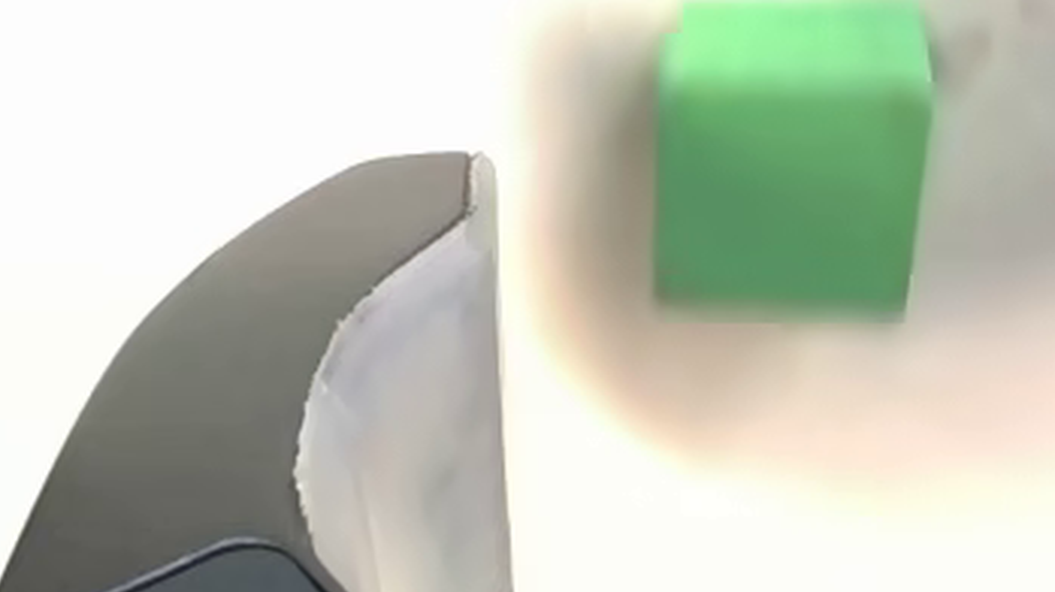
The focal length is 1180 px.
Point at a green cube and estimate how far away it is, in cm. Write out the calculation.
Location: (796, 101)
Endpoints: (656, 150), (925, 156)
Size in pixels = sqrt((925 - 656)^2 + (156 - 150)^2) = 269 px
Physical size ≈ 3.9 cm
Depth = focal length * physical size / size in pixels = 1180 * 3.9 / 269 = 17.1 cm
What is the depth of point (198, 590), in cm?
7.1
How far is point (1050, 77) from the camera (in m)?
0.20
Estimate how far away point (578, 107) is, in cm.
22.3
